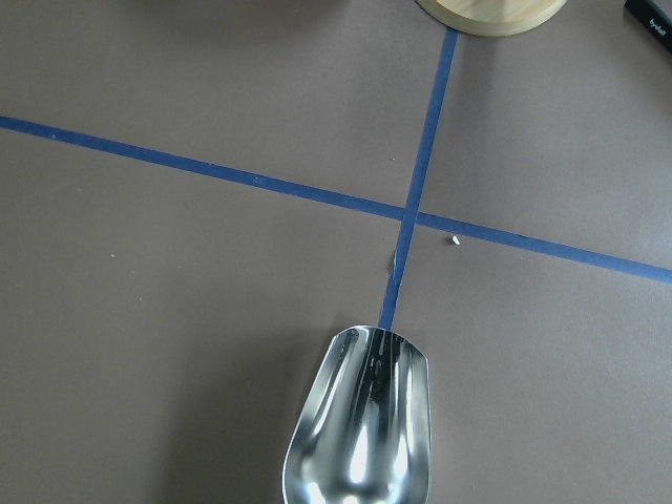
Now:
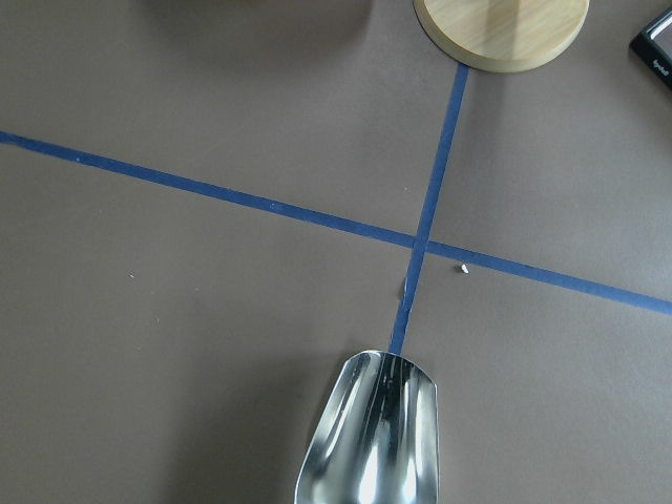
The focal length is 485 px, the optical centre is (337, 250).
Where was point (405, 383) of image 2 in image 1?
[396, 358]
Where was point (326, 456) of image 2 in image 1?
[314, 433]
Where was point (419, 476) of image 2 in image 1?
[411, 451]
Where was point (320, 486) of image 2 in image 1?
[310, 464]
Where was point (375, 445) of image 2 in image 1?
[365, 421]
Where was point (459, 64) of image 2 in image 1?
[447, 29]
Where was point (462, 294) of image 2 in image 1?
[453, 266]
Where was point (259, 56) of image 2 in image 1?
[239, 24]
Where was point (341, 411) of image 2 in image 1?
[330, 387]
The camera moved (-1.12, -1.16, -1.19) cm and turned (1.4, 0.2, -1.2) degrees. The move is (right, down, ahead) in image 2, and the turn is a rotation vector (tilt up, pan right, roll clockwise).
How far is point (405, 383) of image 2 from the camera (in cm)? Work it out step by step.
Match in image 1: (396, 358)
Lens distortion: small
Without the rotation = (396, 358) rotated by (-1.4, -0.2, 1.2) degrees = (392, 372)
Parallax in x = 392 − 405 = -13 px
Pixels from centre = 392 − 337 = 55 px
Depth = (focal length × move right − pixels from centre × move ahead) / parallax = (485 × (-1.12) − 55 × (-1.19)) / (-13) = (-543.2 − (-65.45)) / (-13) = -477.75 / (-13) = 36.8 cm
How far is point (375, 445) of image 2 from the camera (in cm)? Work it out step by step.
Match in image 1: (365, 421)
Lens distortion: small
Without the rotation = (365, 421) rotated by (-1.4, -0.2, 1.2) degrees = (360, 435)
Parallax in x = 360 − 375 = -15 px
Pixels from centre = 360 − 337 = 23 px
Depth = (focal length × move right − pixels from centre × move ahead) / parallax = (485 × (-1.12) − 23 × (-1.19)) / (-15) = (-543.2 − (-27.37)) / (-15) = -515.83 / (-15) = 34.4 cm
